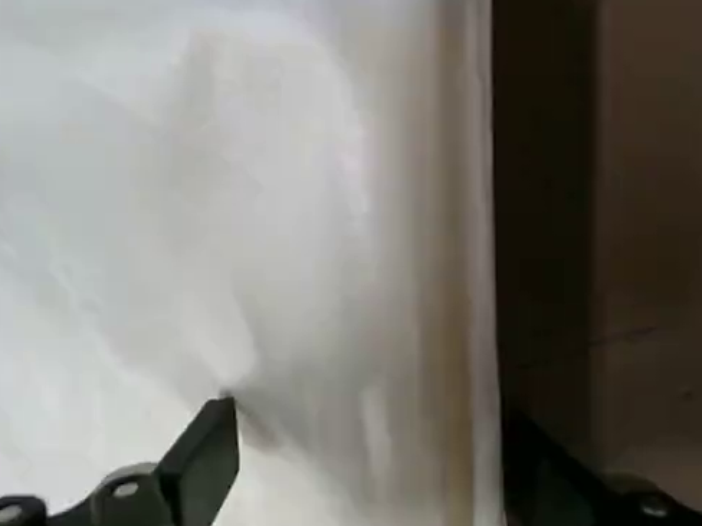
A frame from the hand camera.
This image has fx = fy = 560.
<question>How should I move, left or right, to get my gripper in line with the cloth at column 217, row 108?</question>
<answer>left</answer>
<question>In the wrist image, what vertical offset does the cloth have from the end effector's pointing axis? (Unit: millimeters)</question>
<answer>80 millimeters up</answer>
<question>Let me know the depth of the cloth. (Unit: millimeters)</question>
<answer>104 millimeters</answer>
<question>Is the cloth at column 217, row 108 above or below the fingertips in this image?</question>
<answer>above</answer>
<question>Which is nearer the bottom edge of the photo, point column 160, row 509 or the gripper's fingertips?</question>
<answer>point column 160, row 509</answer>
